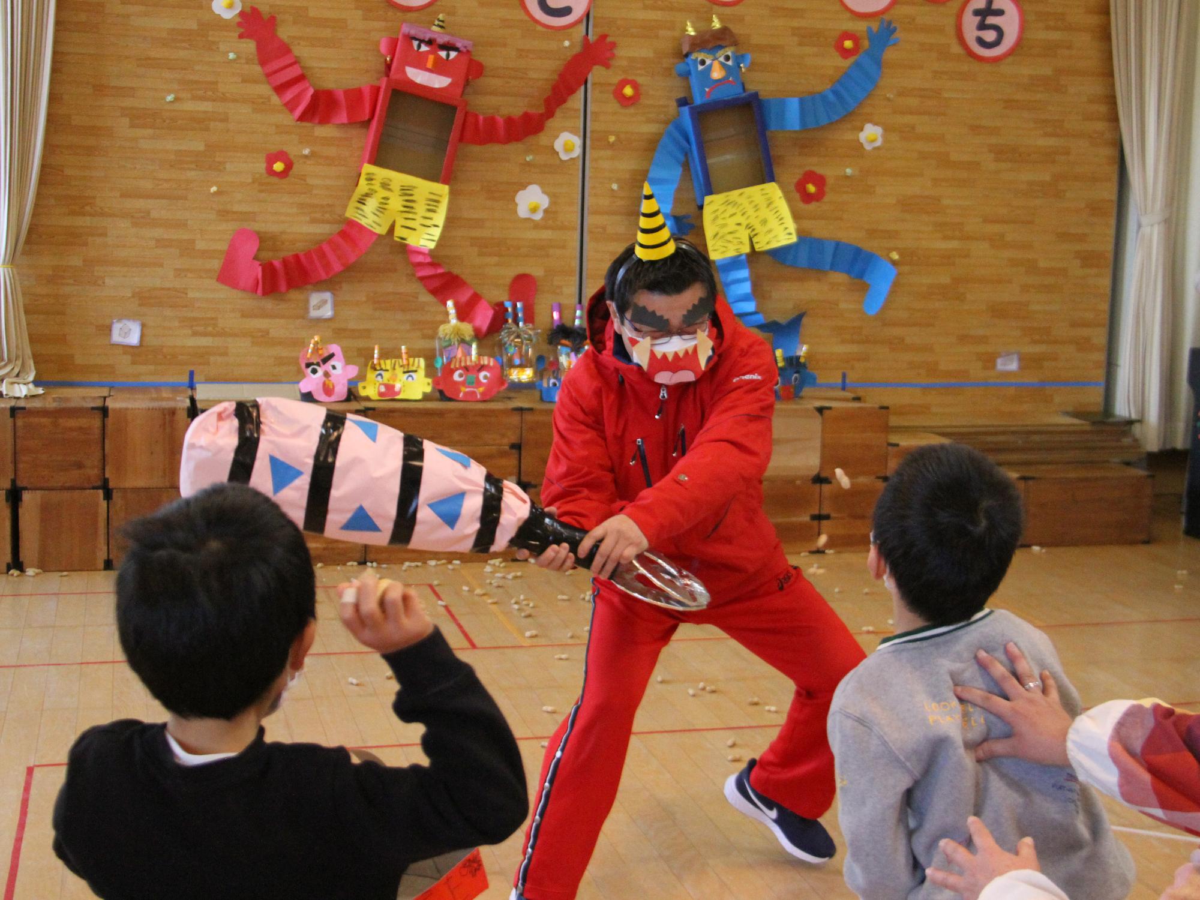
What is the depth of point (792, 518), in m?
5.93
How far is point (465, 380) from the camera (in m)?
5.77
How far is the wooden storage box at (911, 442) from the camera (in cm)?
618.8
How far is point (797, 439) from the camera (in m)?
5.89
